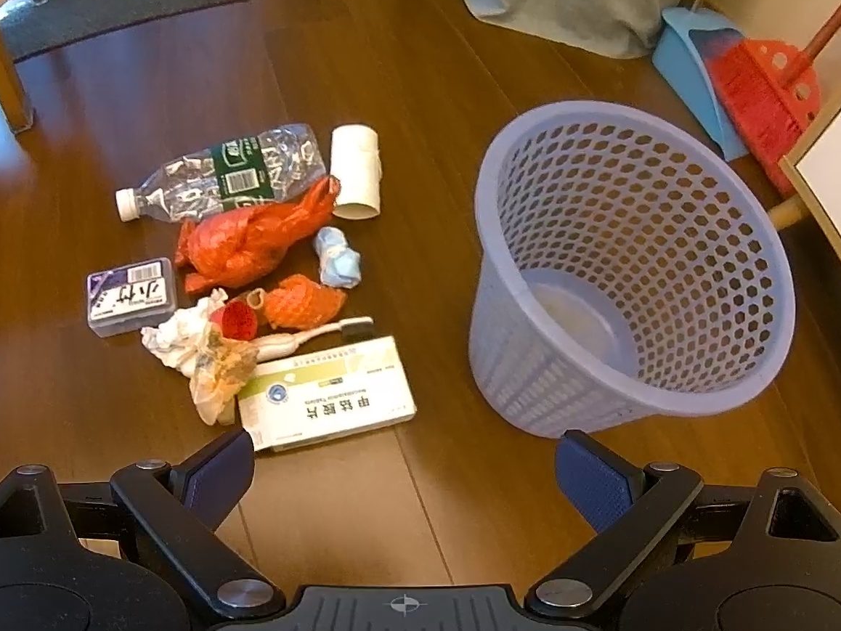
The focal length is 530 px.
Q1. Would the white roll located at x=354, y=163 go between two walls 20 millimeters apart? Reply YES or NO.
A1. NO.

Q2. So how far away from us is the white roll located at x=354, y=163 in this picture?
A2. 506 millimeters.

